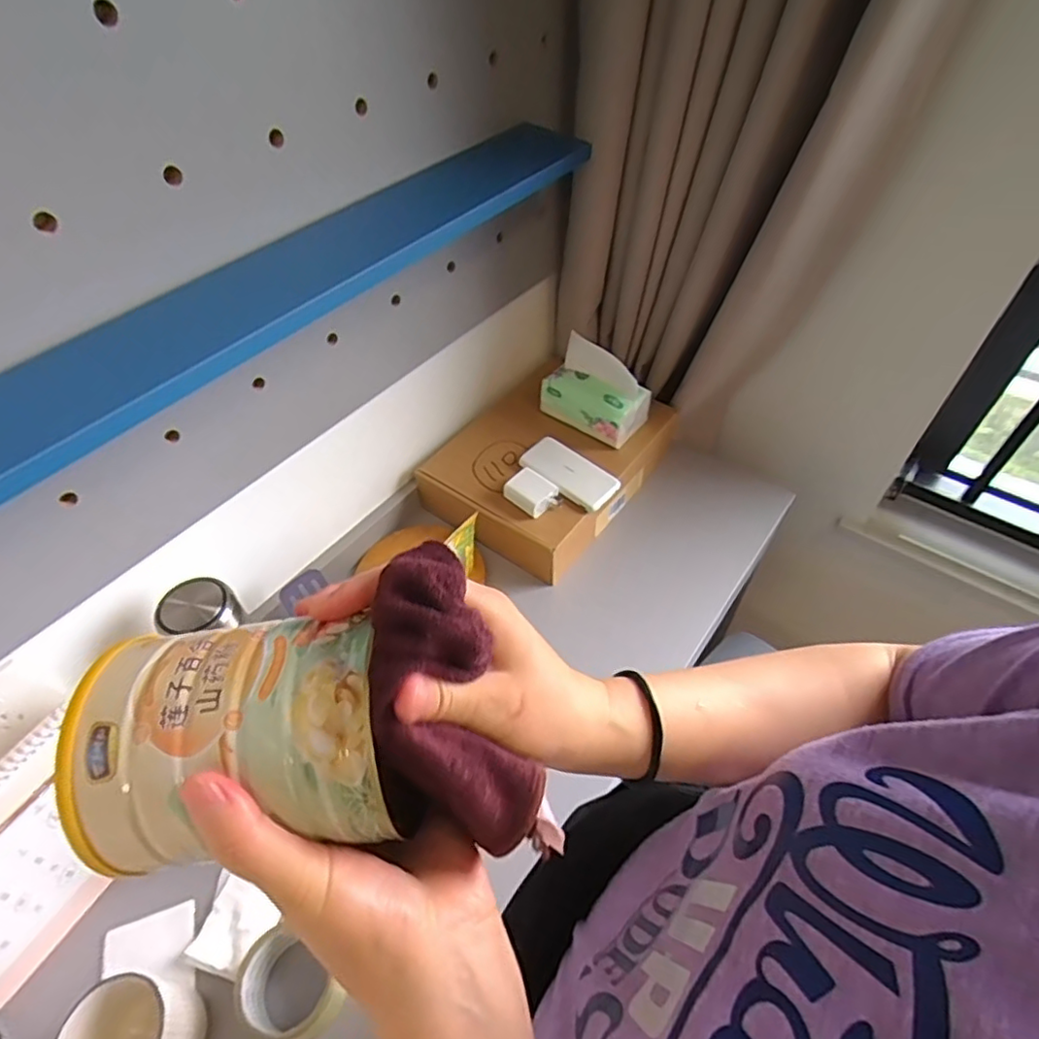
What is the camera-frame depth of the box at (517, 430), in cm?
97.3
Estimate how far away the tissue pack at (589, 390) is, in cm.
92.5
